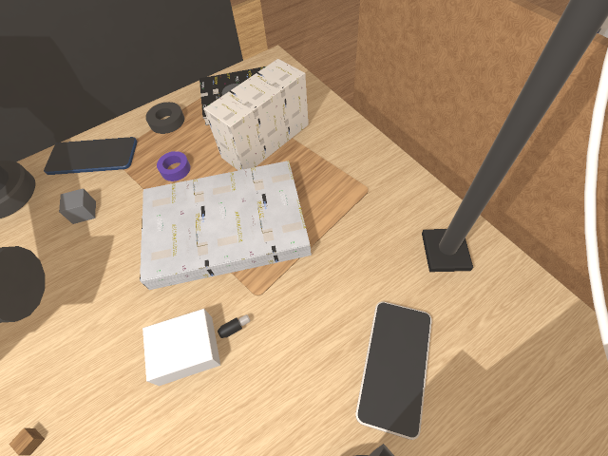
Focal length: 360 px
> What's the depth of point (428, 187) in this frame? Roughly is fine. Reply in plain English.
Close to 23 in.
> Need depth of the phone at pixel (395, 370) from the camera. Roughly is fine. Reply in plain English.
I'd say 17 in.
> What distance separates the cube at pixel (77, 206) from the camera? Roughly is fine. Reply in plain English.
It's 22 in away.
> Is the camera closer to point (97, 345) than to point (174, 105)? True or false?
true
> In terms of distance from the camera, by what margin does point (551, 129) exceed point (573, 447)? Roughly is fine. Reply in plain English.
by 10 in
